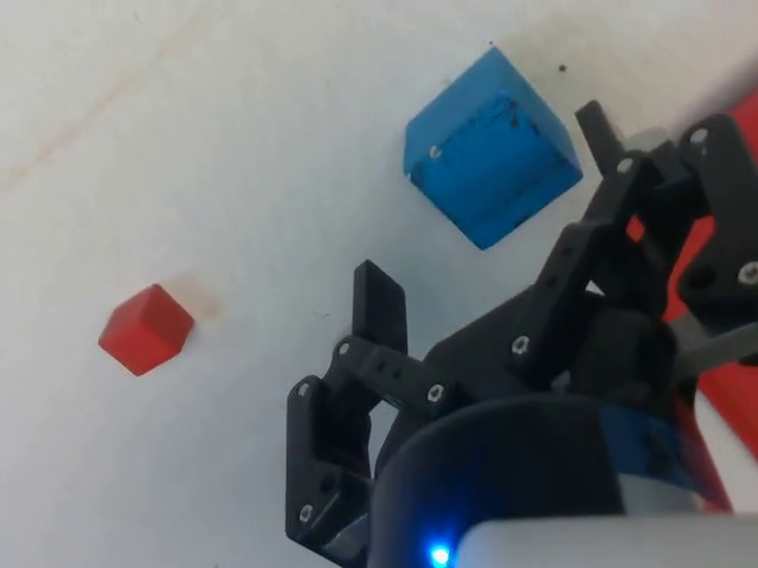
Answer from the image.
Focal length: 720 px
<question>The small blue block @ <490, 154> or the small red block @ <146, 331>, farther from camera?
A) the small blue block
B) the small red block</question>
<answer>B)</answer>
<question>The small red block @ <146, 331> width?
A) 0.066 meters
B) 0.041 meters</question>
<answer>B)</answer>
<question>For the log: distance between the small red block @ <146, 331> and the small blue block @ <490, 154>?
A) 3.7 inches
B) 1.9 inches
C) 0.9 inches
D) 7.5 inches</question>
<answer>D)</answer>
